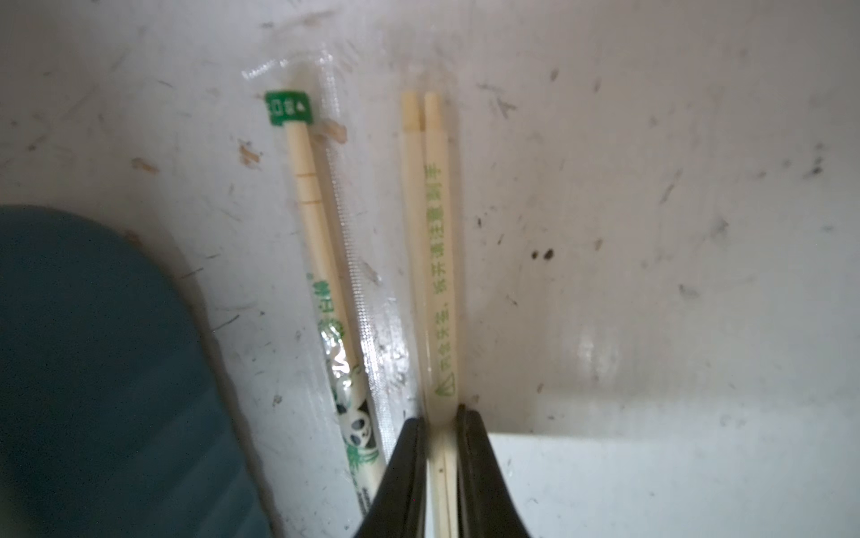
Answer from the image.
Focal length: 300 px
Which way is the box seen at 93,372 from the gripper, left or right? Left!
